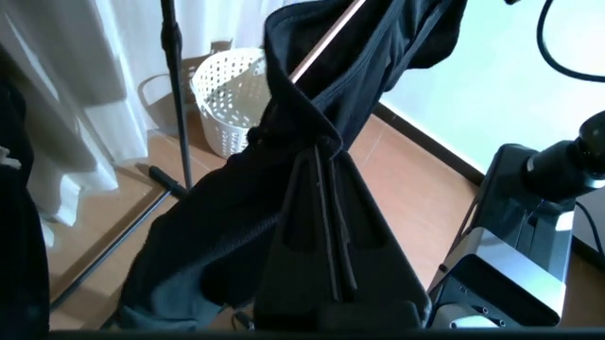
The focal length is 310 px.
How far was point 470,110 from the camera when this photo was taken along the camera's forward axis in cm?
141.9

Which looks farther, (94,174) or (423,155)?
(423,155)

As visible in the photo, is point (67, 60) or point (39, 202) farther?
point (39, 202)

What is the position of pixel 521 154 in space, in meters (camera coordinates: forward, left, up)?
(0.551, -0.400, 0.030)

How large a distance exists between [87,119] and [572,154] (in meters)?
1.179

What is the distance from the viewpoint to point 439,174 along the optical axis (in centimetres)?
163.3

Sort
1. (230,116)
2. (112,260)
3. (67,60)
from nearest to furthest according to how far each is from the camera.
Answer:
(67,60)
(112,260)
(230,116)

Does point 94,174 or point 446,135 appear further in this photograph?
point 446,135

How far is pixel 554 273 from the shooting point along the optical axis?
45.2cm

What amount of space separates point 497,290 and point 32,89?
94.2 centimetres

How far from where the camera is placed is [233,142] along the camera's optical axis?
1.146m

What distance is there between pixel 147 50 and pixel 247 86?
19.81 inches

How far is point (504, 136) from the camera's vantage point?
1.429 metres

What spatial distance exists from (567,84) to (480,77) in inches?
11.61

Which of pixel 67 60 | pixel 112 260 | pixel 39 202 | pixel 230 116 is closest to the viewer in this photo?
pixel 67 60

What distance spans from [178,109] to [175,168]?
63.6 cm

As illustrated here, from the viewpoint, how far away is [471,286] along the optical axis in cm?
44.1

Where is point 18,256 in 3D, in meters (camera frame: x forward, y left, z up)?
(0.390, 0.358, -0.109)

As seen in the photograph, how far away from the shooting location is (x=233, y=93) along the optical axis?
140.0cm

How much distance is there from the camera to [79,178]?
104.7 cm

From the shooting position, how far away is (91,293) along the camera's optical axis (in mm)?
1026

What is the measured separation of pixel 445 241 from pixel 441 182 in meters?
0.321

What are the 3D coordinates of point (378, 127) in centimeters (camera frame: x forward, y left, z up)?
(166.7, -42.6, 23.3)
